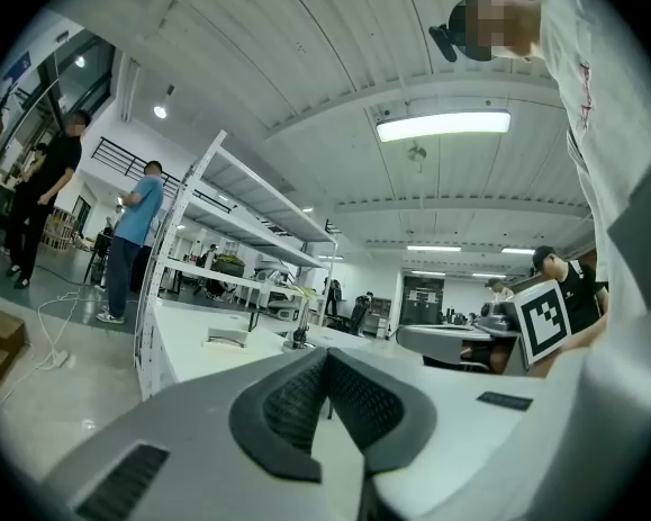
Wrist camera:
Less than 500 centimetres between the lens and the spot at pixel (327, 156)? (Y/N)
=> Y
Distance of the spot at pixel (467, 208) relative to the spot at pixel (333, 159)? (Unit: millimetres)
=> roughly 2219 millimetres
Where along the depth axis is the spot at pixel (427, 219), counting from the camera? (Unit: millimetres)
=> roughly 3088 millimetres
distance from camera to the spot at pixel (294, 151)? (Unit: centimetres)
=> roughly 216.5 centimetres
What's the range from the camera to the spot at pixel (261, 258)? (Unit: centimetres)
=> roughly 470.9 centimetres
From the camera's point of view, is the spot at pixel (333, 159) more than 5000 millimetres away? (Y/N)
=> N
